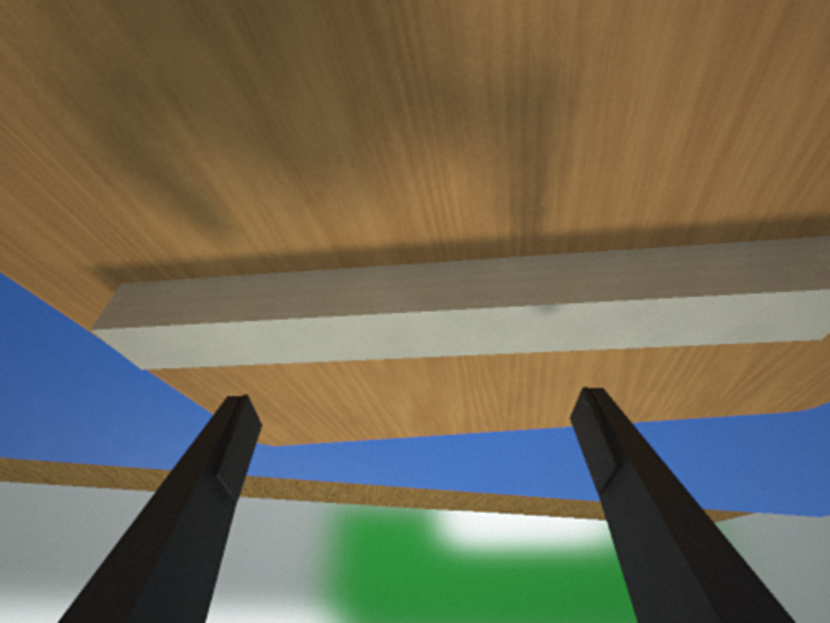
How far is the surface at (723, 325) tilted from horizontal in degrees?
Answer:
0°
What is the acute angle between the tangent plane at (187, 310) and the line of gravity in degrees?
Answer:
0°
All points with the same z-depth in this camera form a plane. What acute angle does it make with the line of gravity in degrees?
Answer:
39°
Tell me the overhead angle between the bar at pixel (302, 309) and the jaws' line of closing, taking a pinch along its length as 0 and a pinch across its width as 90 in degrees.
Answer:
6°
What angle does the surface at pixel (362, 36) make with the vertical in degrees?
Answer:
90°
